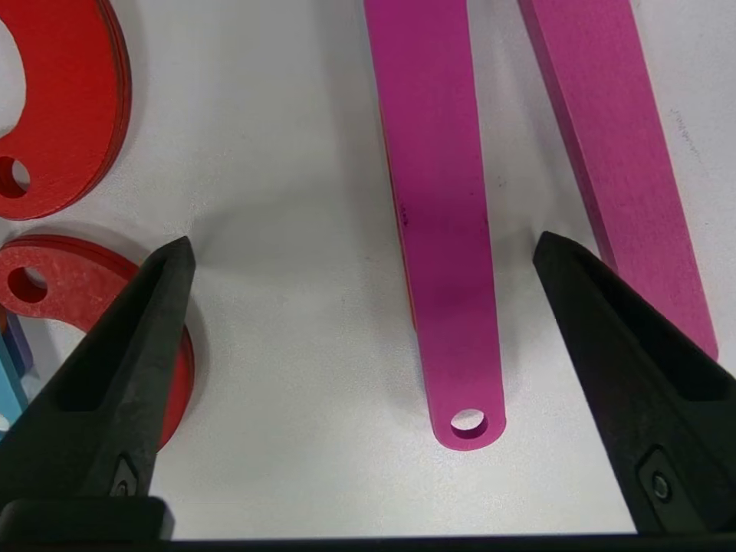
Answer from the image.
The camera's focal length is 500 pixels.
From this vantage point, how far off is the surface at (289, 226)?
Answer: 12.4 cm.
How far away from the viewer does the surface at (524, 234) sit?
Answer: 12.8 cm.
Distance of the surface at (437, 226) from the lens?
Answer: 11.8 cm.
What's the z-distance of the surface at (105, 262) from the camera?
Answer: 11.8 cm.
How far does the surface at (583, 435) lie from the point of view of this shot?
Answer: 15.1 cm.
